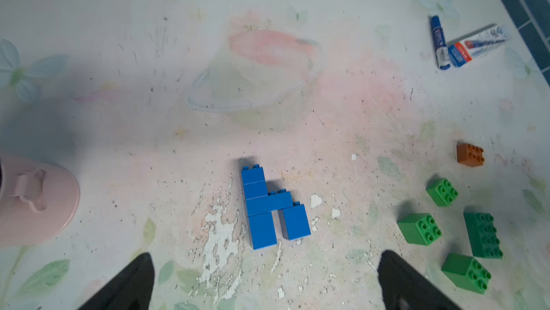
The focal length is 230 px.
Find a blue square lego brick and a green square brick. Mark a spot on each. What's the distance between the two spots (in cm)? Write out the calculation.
Blue square lego brick: at (260, 223), depth ≈ 30.3 cm
Green square brick: at (418, 225), depth ≈ 33.1 cm
Offset in the image plane ≈ 22.7 cm
Depth offset = 33.1 - 30.3 = 2.8 cm
Total distance = √(offset in the image plane² + depth offset²) = √(22.7² + 2.8²) = 22.9 cm
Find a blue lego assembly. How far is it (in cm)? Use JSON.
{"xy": [263, 202], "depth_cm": 31.1}
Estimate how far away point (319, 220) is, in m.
0.35
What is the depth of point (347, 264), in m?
0.33
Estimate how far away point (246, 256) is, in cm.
31.6
